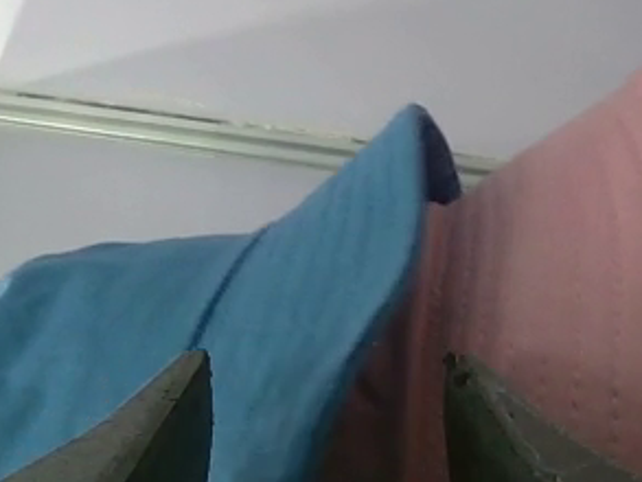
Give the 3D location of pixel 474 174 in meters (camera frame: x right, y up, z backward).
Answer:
(0.163, 0.070, -0.911)

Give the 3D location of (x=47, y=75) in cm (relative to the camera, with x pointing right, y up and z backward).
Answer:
(-28.5, 17.2, -90.4)

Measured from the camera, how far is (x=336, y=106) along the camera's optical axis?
83.2 cm

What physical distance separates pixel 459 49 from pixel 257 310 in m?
0.53

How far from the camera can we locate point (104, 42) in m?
0.78

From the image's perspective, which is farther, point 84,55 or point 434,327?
point 84,55

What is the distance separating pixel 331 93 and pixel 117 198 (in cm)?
30.6

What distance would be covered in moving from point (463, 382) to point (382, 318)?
0.78 inches

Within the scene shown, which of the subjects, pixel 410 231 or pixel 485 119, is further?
pixel 485 119

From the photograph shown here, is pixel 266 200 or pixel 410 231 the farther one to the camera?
pixel 266 200

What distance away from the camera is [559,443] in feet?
0.33

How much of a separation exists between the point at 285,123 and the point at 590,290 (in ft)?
2.55

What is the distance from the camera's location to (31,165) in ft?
3.24

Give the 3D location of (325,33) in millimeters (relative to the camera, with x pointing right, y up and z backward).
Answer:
(4, 160, -673)

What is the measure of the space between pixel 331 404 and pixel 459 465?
23mm

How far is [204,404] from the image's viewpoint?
0.435 ft

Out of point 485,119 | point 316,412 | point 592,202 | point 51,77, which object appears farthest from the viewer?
point 51,77

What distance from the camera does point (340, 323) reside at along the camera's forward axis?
14.6cm

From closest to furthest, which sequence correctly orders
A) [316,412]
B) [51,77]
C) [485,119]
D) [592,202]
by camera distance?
[316,412]
[592,202]
[485,119]
[51,77]

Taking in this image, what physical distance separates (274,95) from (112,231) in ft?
0.85

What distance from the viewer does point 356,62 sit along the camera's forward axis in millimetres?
714

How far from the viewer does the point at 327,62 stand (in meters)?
0.73

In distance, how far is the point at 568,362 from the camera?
14.0cm
